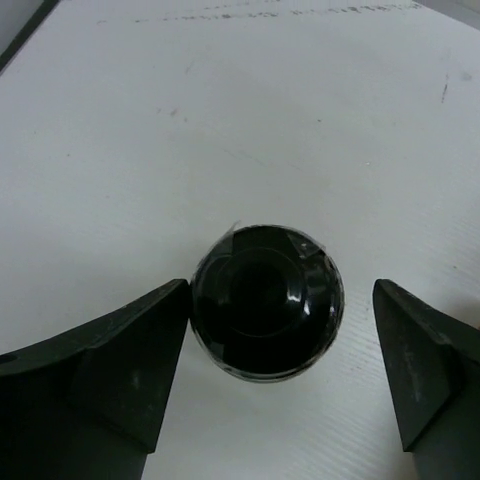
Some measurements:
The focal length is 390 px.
Find a desk. Give the pixel, then the depth in cm. Answer: (279, 121), 27.8 cm
